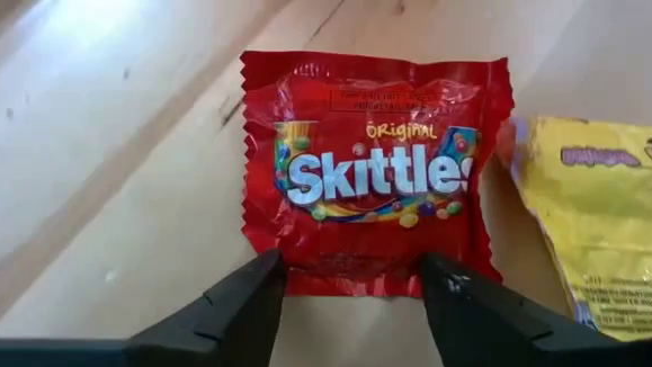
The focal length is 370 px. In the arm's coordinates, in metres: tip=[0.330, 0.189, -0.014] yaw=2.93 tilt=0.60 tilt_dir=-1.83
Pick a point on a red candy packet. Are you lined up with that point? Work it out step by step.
Red candy packet: pixel (375, 168)
Where the gripper would land, going straight down: (355, 269)
Offset right in the image ≈ 0.004 m
Offset up in the image ≈ 0.025 m
Image right, in the arm's axes = (cos(yaw), sin(yaw)) = (cos(2.93), sin(2.93)) = (-0.978, 0.210)
Image up, in the arm's axes = (-sin(yaw), cos(yaw)) = (-0.210, -0.978)
Move = offset right · image right + offset up · image up = 0.004 · (-0.978, 0.210) + 0.025 · (-0.210, -0.978) = (-0.009, -0.024) m
Goal = tip + move = (0.330, 0.189) + (-0.009, -0.024) = (0.321, 0.165) m
Distance to move = √((-0.009)² + (-0.024)²) = 0.026 m
Lined up (within 0.02 m)? 0.026 ≥ 0.02, so no
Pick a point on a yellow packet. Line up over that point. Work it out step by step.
Yellow packet: pixel (601, 226)
Where the gripper would land, going straight down: (355, 269)
Offset right in the image ≈ 0.069 m
Offset up in the image ≈ 0.010 m
Image right, in the arm's axes = (cos(yaw), sin(yaw)) = (cos(2.93), sin(2.93)) = (-0.978, 0.210)
Image up, in the arm's axes = (-sin(yaw), cos(yaw)) = (-0.210, -0.978)
Move = offset right · image right + offset up · image up = 0.069 · (-0.978, 0.210) + 0.010 · (-0.210, -0.978) = (-0.070, 0.005) m
Goal = tip + move = (0.330, 0.189) + (-0.070, 0.005) = (0.260, 0.194) m
Distance to move = √((-0.070)² + 0.005²) = 0.070 m
Already lined up (within 0.02 m)? 0.070 ≥ 0.02, so no
